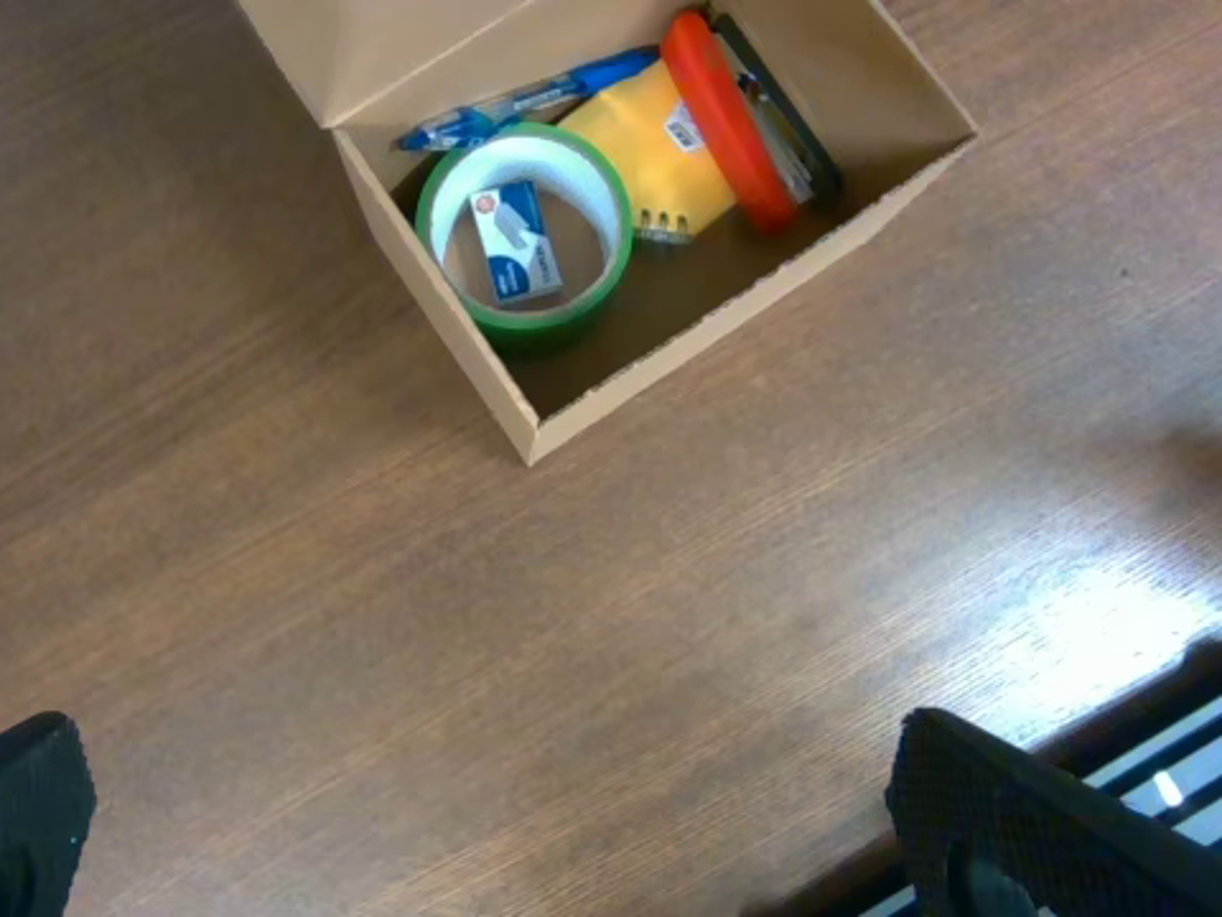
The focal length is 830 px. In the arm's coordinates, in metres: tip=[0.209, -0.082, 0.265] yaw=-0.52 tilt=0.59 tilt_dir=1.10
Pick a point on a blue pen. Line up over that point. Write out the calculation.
Blue pen: pixel (474, 123)
Where the gripper would land: (517, 620)
Gap right in the picture ≈ -0.017 m
Gap up in the picture ≈ 0.201 m
Picture right, in the arm's axes = (cos(yaw), sin(yaw)) = (cos(-0.52), sin(-0.52)) = (0.868, -0.497)
Picture up, in the arm's axes = (-sin(yaw), cos(yaw)) = (0.497, 0.868)
Move = gap right × picture right + gap up × picture up = -0.017 × (0.868, -0.497) + 0.201 × (0.497, 0.868) = (0.085, 0.183) m
Goal = tip + move = (0.209, -0.082) + (0.085, 0.183) = (0.294, 0.101) m
Distance to move = √(0.085² + 0.183²) = 0.202 m
Lined up before moving (within 0.02 m)? 0.202 ≥ 0.02, so no
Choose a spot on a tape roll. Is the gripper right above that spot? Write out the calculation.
Tape roll: pixel (540, 154)
Where the gripper would land: (517, 620)
Gap right in the picture ≈ 0.010 m
Gap up in the picture ≈ 0.199 m
Picture right, in the arm's axes = (cos(yaw), sin(yaw)) = (cos(-0.52), sin(-0.52)) = (0.868, -0.497)
Picture up, in the arm's axes = (-sin(yaw), cos(yaw)) = (0.497, 0.868)
Move = gap right × picture right + gap up × picture up = 0.010 × (0.868, -0.497) + 0.199 × (0.497, 0.868) = (0.108, 0.168) m
Goal = tip + move = (0.209, -0.082) + (0.108, 0.168) = (0.317, 0.086) m
Distance to move = √(0.108² + 0.168²) = 0.200 m
Lined up (within 0.02 m)? 0.200 ≥ 0.02, so no
